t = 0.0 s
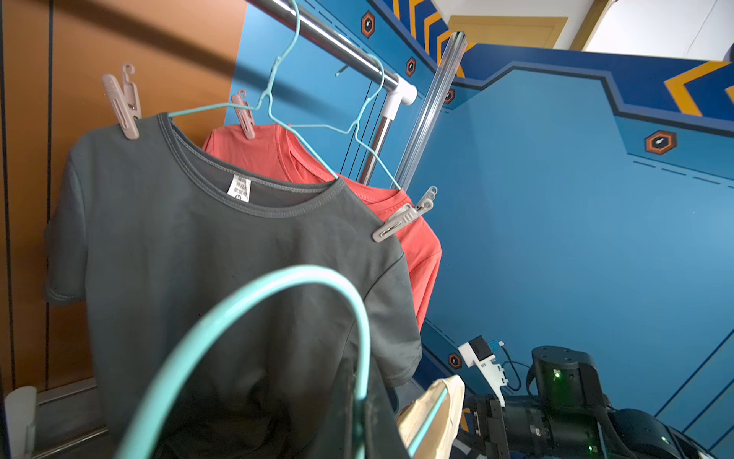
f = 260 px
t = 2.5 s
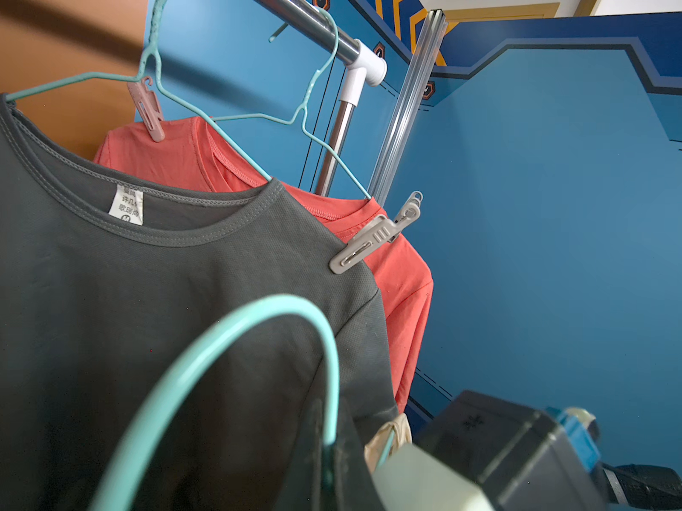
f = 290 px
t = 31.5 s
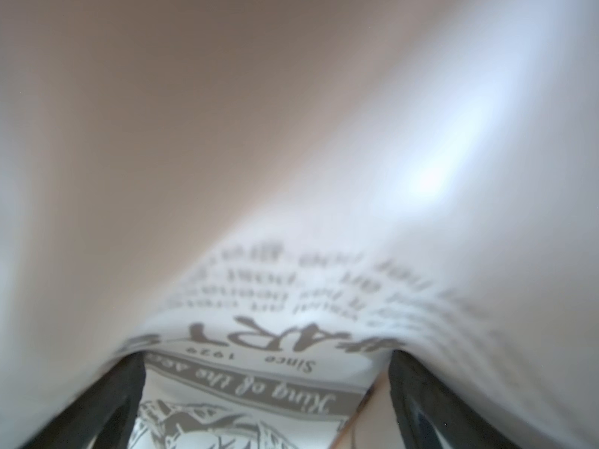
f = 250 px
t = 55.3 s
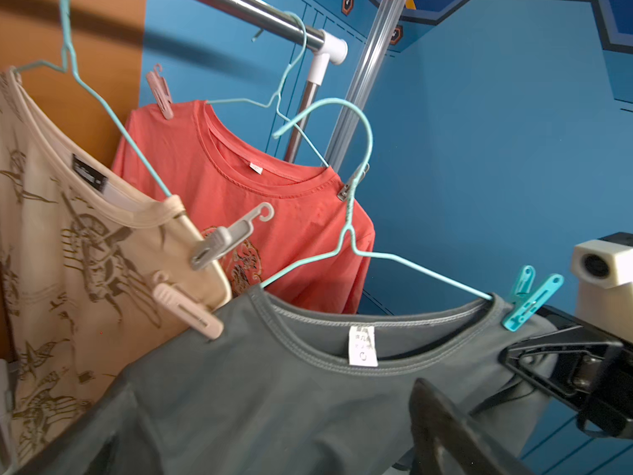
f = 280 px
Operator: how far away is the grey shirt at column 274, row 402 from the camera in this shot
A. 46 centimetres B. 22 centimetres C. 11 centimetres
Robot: B
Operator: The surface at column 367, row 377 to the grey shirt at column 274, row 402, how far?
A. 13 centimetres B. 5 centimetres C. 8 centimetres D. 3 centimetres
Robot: C
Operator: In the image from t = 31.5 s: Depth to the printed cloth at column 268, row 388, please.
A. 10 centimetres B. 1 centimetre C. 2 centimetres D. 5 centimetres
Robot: A
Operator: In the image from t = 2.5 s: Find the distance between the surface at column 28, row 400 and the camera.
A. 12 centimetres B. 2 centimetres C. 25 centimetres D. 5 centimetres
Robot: C
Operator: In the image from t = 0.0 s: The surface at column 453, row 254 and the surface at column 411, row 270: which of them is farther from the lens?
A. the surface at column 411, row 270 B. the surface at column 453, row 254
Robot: B
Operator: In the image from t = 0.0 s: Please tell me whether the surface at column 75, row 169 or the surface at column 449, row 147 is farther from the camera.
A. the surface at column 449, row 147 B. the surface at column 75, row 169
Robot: A
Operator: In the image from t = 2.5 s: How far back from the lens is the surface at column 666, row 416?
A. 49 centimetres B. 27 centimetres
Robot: A
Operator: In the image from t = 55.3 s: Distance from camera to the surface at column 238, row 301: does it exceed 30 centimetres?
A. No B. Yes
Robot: A
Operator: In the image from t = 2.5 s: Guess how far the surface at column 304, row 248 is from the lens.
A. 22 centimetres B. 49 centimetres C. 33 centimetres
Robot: A
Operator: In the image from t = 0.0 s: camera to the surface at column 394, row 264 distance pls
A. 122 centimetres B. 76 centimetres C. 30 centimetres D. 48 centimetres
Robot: C
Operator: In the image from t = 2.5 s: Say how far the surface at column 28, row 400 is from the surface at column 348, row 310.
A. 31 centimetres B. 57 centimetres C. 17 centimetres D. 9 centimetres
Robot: A
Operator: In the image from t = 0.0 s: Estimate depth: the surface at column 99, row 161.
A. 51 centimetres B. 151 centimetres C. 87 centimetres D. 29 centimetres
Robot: D
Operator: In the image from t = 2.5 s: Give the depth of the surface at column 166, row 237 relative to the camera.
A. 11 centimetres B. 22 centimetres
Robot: B
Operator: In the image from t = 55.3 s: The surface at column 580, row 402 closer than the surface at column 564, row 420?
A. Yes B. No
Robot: A
